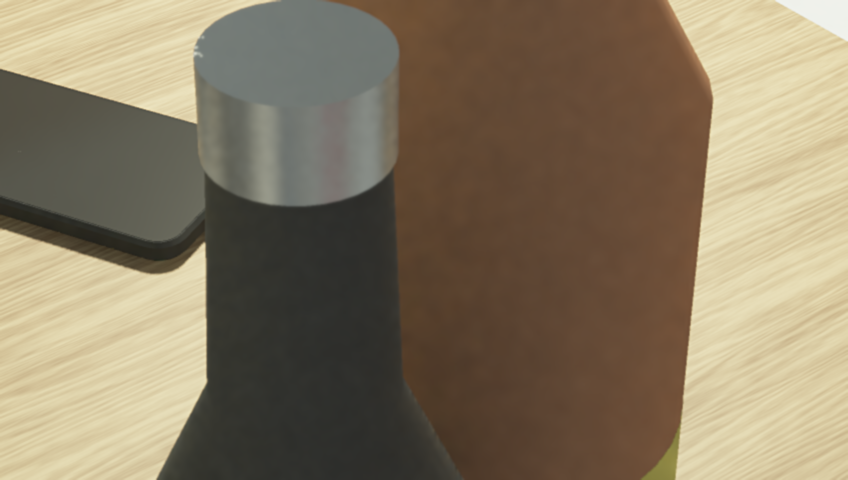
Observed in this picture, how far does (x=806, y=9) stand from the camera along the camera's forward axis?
9.083 ft

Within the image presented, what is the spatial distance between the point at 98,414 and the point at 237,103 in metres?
0.418

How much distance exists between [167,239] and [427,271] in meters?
0.373

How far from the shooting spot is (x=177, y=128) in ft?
2.772

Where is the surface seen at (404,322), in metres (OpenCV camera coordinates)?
(-0.004, 0.016, 0.436)

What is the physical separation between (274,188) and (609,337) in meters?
0.130

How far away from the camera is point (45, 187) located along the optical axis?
0.813 metres

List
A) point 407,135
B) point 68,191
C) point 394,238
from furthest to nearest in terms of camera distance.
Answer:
1. point 68,191
2. point 407,135
3. point 394,238

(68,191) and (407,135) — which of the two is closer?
(407,135)

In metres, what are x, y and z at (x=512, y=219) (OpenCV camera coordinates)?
(0.016, -0.004, 0.417)

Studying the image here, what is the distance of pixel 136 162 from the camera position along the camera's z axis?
827mm

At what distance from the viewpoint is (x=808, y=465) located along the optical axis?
71.0cm

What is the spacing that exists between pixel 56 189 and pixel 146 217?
0.123ft

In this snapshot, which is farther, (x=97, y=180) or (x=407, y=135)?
(x=97, y=180)

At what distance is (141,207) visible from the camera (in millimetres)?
804

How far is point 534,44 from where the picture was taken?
413 millimetres

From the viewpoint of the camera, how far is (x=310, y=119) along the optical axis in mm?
321

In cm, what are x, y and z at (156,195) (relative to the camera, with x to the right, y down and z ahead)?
(-9.5, -1.6, 81.0)

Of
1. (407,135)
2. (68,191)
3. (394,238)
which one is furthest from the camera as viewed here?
(68,191)

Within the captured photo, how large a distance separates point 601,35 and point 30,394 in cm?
36.4

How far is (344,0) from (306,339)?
0.340 feet

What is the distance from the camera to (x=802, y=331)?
76.4 centimetres

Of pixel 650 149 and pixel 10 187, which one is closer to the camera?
pixel 650 149
